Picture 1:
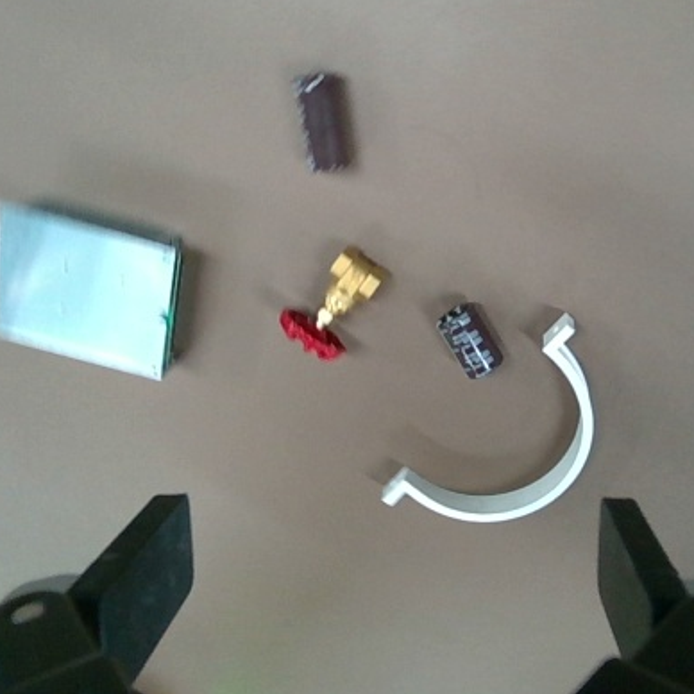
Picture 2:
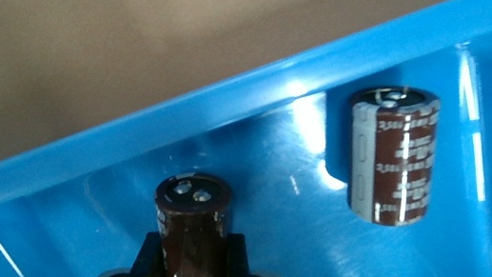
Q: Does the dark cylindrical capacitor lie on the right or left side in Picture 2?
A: right
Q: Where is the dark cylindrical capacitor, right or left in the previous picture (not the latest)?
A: right
